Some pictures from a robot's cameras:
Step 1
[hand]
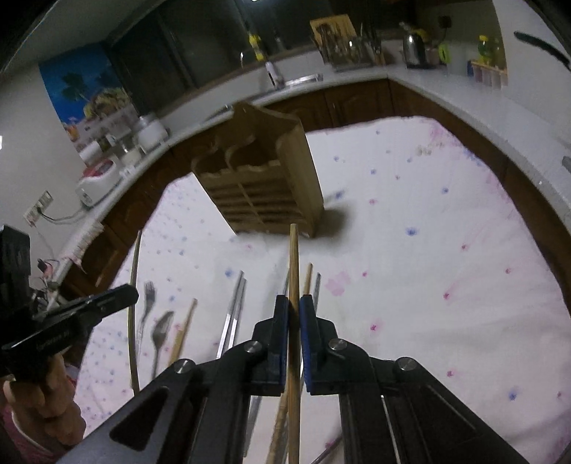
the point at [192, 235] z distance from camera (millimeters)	420
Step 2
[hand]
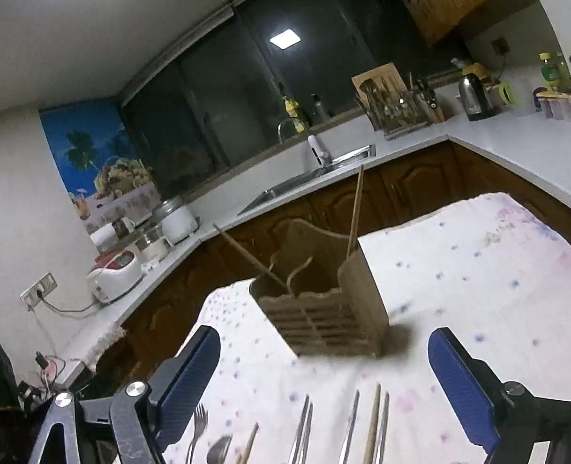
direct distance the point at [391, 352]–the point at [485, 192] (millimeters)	836
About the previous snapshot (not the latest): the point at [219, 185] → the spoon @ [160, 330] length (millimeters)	229
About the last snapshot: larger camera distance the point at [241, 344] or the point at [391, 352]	point at [241, 344]
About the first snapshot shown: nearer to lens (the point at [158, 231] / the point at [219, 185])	point at [219, 185]
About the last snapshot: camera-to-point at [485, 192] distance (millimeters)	849
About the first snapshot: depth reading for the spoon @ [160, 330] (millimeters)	276
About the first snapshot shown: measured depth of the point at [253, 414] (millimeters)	165
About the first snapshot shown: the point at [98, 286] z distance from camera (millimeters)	790
